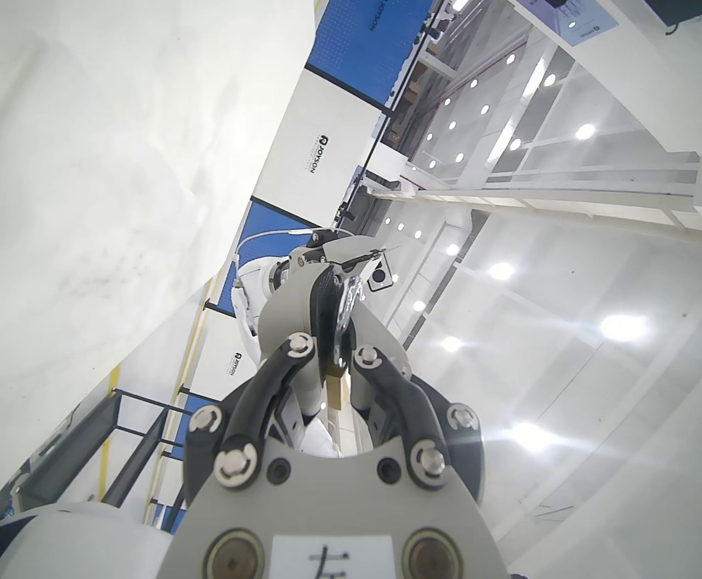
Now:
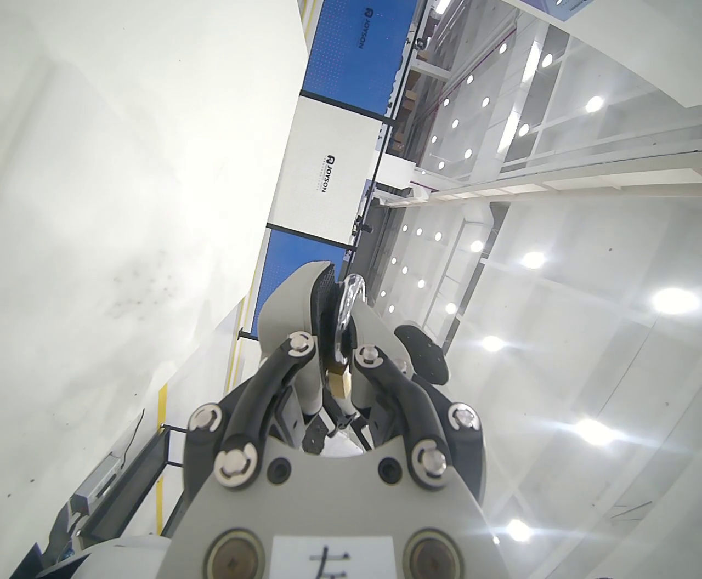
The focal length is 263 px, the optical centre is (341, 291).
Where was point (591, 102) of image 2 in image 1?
[582, 129]
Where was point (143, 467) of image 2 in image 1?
[90, 430]
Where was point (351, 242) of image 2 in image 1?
[332, 227]
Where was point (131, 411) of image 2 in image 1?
[89, 384]
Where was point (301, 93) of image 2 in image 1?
[306, 66]
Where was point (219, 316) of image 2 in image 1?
[188, 292]
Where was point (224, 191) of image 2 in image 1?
[208, 171]
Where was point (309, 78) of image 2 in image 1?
[315, 50]
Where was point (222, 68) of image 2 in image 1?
[222, 49]
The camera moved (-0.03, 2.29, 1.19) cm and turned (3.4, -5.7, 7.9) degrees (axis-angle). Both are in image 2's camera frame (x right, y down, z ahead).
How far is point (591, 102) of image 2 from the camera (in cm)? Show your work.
Same point in image 1: (582, 129)
Lens distortion: too large to triangulate
Estimated depth ≈ 509.5 cm
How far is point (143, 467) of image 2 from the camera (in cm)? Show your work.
Same point in image 1: (90, 430)
Lens distortion: too large to triangulate
Estimated depth ≈ 170.5 cm
